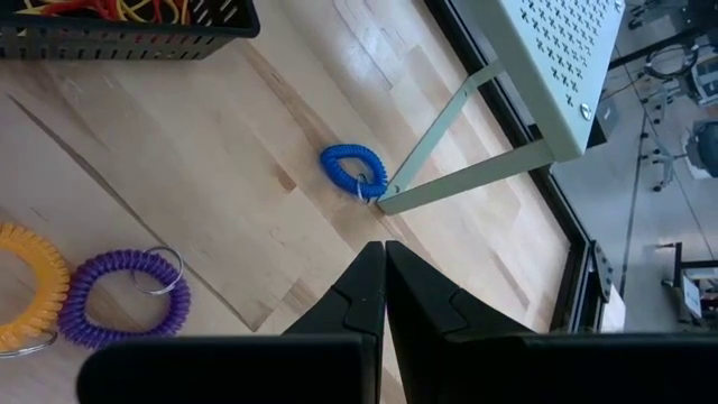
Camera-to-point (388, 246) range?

Around 4.1 in.

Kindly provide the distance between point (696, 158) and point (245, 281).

204.7 in or so.

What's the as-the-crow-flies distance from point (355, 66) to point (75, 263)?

9.4 in or so.

